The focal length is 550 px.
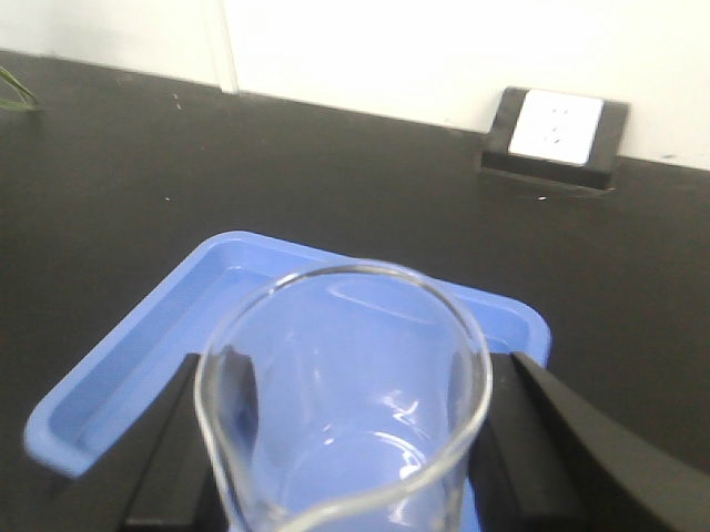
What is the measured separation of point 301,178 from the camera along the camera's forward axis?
670 millimetres

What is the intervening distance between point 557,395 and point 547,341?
0.349 m

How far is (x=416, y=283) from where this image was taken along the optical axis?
0.379 ft

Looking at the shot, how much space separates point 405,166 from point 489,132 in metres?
0.110

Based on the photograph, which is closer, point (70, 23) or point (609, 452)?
point (609, 452)

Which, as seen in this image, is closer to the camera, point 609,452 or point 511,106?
point 609,452

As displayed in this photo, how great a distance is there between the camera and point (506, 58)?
2.216 feet

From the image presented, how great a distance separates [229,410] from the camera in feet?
0.323

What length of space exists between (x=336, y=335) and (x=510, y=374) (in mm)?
41

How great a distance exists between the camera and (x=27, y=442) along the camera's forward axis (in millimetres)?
366

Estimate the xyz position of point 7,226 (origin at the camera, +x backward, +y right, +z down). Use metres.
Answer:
(-0.622, -0.393, -0.024)

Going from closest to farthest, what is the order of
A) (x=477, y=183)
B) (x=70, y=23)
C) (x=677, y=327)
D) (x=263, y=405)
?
(x=263, y=405) → (x=677, y=327) → (x=477, y=183) → (x=70, y=23)

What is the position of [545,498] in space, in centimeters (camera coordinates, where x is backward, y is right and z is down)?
(-7.9, 2.7, 3.6)

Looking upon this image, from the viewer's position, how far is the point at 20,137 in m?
0.789

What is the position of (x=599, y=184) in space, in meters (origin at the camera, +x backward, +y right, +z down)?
(-0.625, 0.276, -0.072)

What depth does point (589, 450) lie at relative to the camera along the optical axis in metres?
0.077

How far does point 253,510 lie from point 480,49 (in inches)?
26.92

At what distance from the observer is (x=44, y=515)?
0.223 ft

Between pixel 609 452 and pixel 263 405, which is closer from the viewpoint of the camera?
pixel 609 452

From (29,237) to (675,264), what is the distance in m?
0.665

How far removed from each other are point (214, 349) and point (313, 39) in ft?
2.416

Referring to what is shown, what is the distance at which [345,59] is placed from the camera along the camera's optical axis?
769 millimetres

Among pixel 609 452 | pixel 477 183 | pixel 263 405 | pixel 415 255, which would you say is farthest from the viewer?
pixel 477 183
